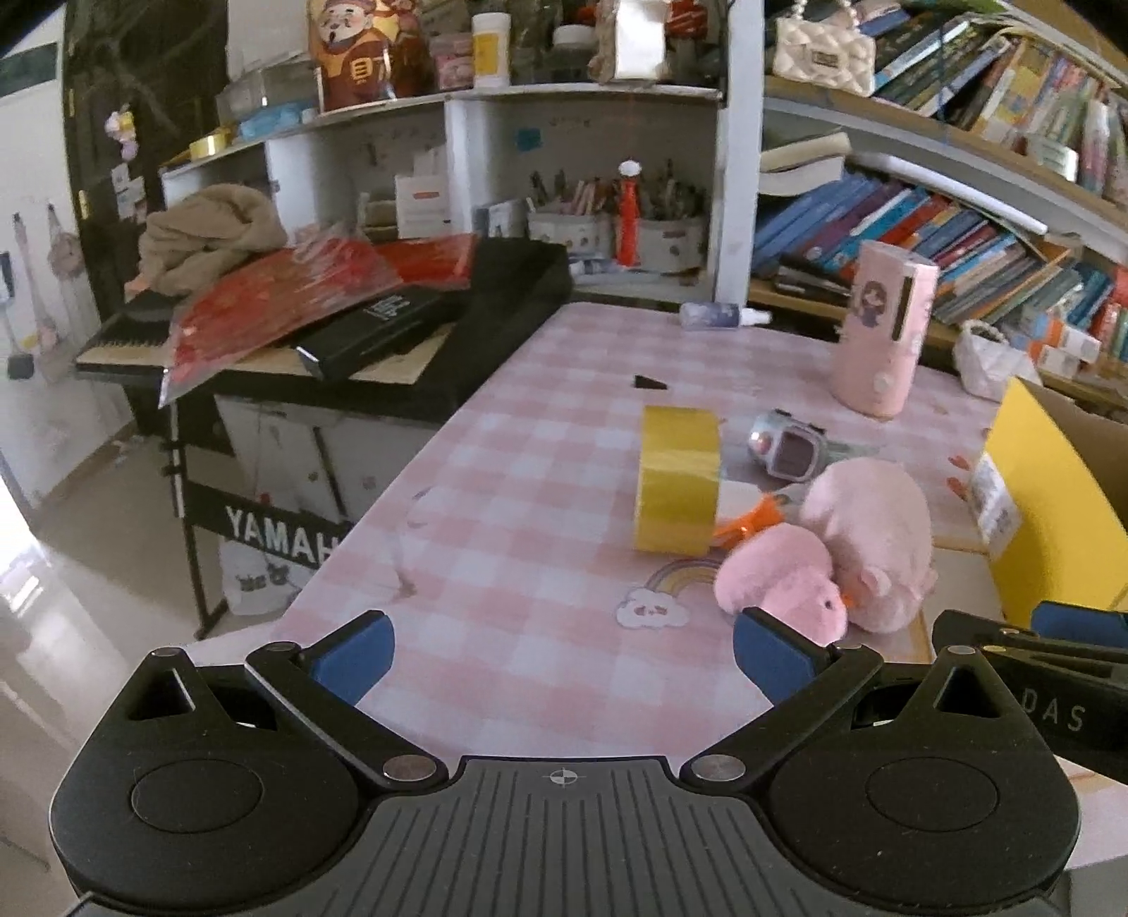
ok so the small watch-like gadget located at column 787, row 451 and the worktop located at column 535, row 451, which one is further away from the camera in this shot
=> the worktop
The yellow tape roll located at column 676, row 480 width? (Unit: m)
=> 0.043 meters
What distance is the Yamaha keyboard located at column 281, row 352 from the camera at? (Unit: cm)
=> 53.7 centimeters
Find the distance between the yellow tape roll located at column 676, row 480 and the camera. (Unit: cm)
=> 26.9 centimeters
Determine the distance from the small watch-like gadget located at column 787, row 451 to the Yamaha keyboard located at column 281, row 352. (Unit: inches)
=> 21.2 inches
